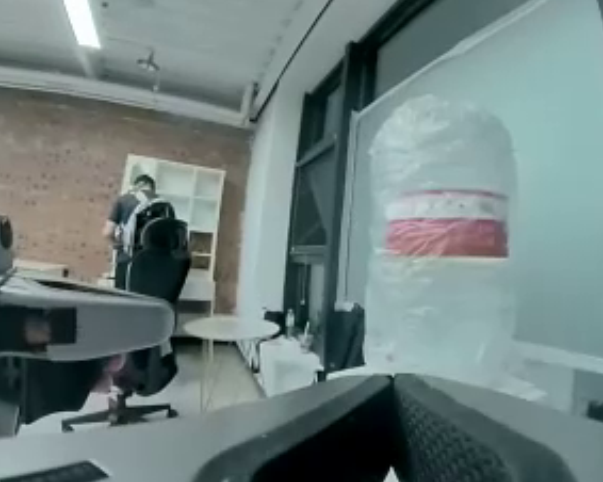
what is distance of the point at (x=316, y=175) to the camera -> About 2.58 m
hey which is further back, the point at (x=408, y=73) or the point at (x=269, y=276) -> The point at (x=269, y=276)
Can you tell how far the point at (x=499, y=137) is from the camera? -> About 0.41 m
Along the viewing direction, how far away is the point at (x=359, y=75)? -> About 2.06 m
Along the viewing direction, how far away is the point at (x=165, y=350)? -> About 1.60 m
